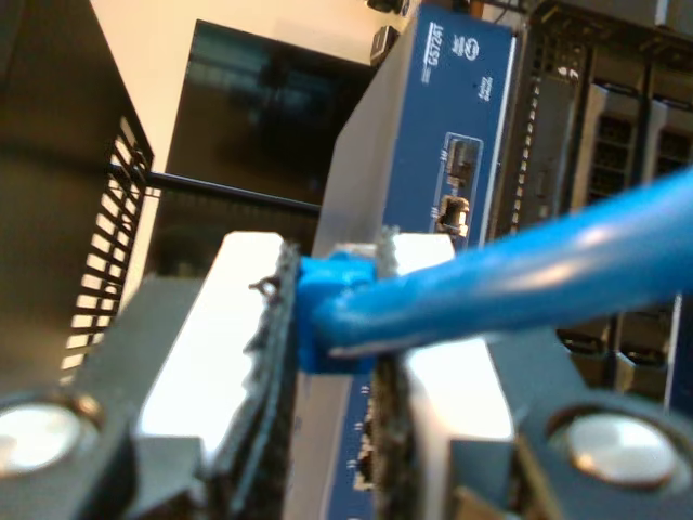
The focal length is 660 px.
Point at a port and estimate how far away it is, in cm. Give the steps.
Pixel: (453, 221)
Edges: (451, 234), (457, 197)
Span in the image = √((457 - 451)² + (234 - 197)²) = 37 px
Real span ≈ 1.5 cm
Distance from the camera = focal length · real span / span in the image = 660 · 1.5 / 37 = 26.8 cm
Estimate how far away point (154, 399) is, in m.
0.068
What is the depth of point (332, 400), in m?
0.281
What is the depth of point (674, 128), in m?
0.285
